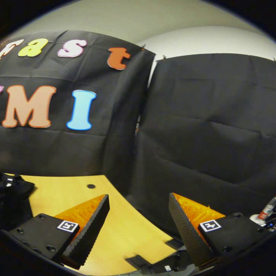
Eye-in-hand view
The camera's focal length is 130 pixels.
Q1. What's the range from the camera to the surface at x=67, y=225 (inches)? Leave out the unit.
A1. 2

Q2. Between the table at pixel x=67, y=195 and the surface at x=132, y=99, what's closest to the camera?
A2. table at pixel x=67, y=195

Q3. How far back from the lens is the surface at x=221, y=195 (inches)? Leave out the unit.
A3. 22

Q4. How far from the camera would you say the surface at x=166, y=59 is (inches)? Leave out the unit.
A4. 40

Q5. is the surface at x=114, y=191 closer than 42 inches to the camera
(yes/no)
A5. yes

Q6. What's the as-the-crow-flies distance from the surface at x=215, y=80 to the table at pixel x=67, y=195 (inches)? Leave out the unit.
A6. 48

